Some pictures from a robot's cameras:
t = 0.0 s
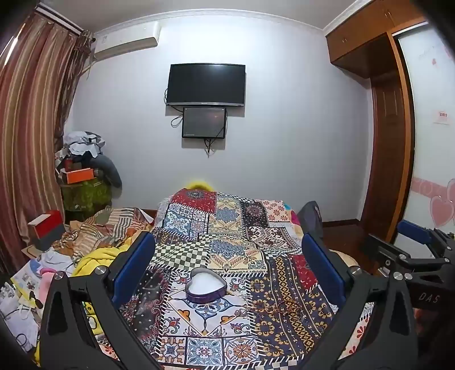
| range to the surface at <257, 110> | 1.58 m |
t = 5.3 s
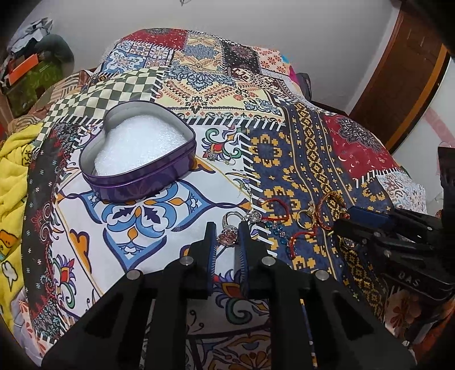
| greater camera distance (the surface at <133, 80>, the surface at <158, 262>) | The surface at <133, 80> |
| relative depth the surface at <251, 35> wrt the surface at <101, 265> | 0.93 m |
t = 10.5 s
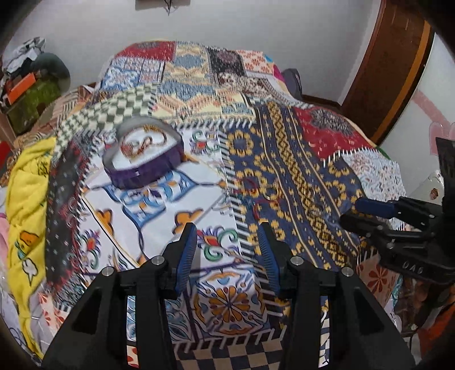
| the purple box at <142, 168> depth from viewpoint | 0.17 m |
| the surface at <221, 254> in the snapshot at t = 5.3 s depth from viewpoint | 0.12 m |
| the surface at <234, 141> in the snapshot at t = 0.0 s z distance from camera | 1.64 m |
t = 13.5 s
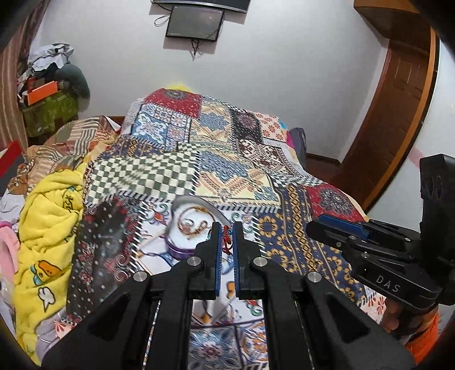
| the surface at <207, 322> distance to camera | 0.16 m |
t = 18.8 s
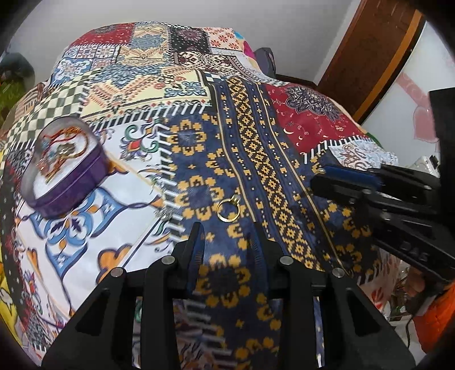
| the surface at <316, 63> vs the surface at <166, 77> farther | The surface at <316, 63> |
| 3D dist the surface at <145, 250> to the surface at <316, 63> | 2.29 m |
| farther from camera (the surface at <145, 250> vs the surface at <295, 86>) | The surface at <295, 86> |
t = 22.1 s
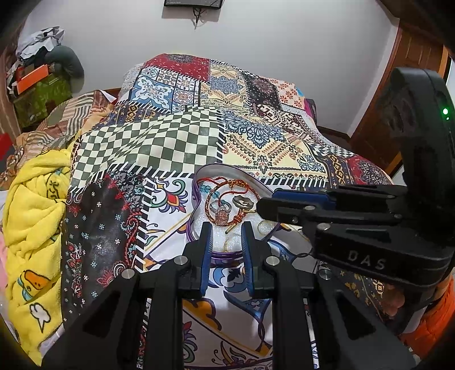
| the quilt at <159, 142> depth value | 0.20 m |
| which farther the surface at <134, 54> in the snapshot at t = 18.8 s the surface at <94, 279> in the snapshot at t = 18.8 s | The surface at <134, 54> in the snapshot at t = 18.8 s |
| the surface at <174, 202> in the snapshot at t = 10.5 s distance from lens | 0.18 m |
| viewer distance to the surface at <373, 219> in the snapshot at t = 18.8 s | 0.07 m |
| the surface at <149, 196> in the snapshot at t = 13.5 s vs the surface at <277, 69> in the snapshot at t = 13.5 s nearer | The surface at <149, 196> in the snapshot at t = 13.5 s |
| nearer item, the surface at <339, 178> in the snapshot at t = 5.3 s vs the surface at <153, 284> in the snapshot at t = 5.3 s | The surface at <153, 284> in the snapshot at t = 5.3 s |
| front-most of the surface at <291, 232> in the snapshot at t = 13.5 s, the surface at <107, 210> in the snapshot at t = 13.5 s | The surface at <107, 210> in the snapshot at t = 13.5 s |
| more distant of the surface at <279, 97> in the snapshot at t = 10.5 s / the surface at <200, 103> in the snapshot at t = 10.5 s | The surface at <279, 97> in the snapshot at t = 10.5 s |
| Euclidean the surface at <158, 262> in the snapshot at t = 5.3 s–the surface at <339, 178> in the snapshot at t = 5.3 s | 0.23 m |
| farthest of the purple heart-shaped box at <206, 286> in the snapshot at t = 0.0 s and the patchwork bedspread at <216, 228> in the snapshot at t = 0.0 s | The patchwork bedspread |
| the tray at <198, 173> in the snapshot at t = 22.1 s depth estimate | 0.18 m |
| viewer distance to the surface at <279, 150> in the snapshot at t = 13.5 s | 0.74 m |
